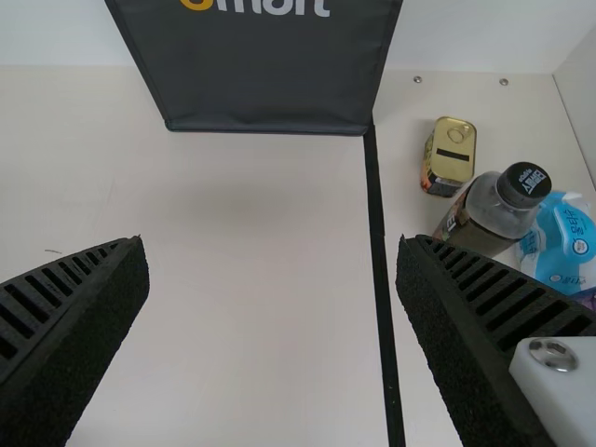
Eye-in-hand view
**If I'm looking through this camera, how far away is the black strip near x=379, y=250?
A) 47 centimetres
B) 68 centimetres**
A)

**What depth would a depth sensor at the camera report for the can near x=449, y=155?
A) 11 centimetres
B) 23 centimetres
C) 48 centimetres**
C)

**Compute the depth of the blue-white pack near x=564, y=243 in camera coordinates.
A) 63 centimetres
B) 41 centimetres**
B)

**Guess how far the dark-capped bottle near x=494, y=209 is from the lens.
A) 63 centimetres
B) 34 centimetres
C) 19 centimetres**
B)

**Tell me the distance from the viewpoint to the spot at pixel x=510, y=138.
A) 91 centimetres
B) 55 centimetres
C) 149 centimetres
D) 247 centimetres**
B)

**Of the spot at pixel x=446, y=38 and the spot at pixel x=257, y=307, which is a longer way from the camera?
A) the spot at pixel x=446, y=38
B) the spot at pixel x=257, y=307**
A)

